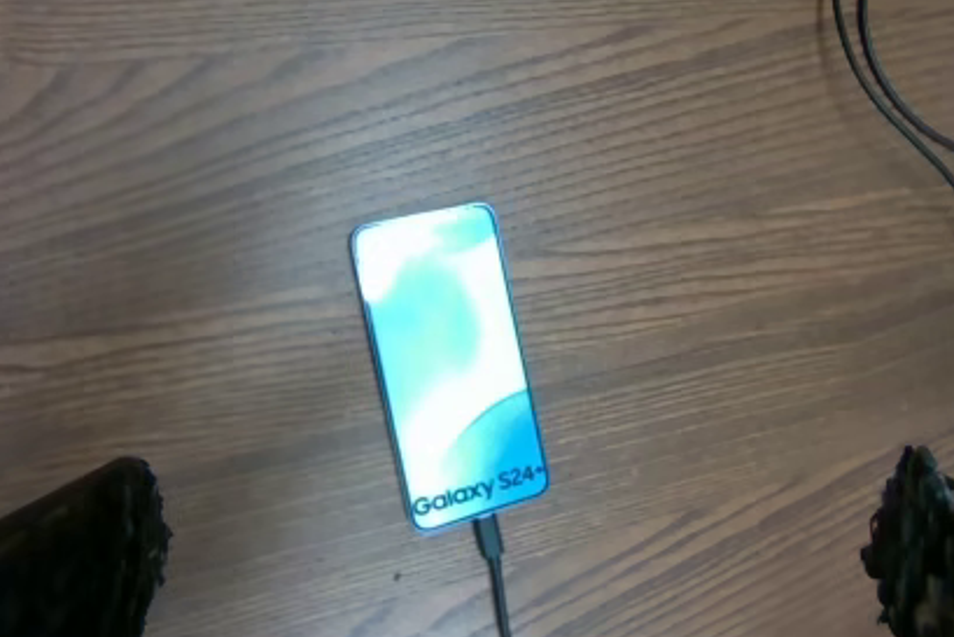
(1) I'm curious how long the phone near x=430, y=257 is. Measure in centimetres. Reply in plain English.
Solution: Estimated 15.7 cm.
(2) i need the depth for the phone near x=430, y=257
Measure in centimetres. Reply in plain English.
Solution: Looks like 38.9 cm.
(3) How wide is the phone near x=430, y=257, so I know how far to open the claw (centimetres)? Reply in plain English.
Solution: 7.3 cm, roughly.
